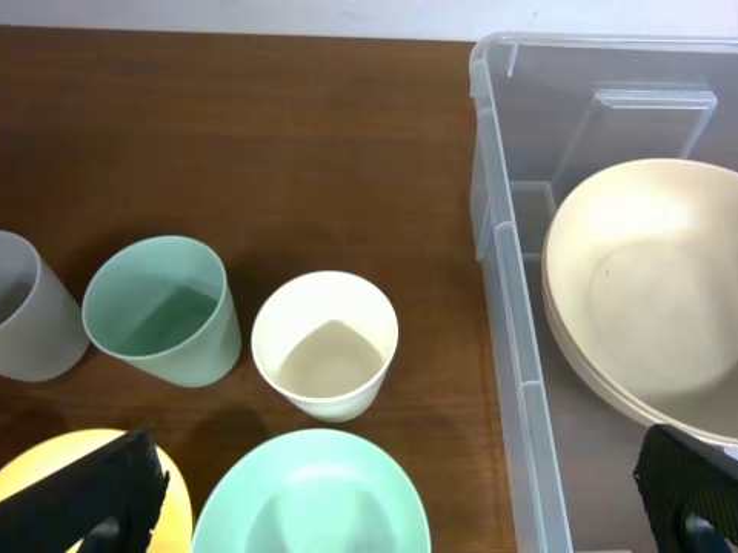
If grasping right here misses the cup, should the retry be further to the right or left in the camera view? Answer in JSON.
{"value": "left"}

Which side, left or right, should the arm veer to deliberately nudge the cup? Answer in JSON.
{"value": "left"}

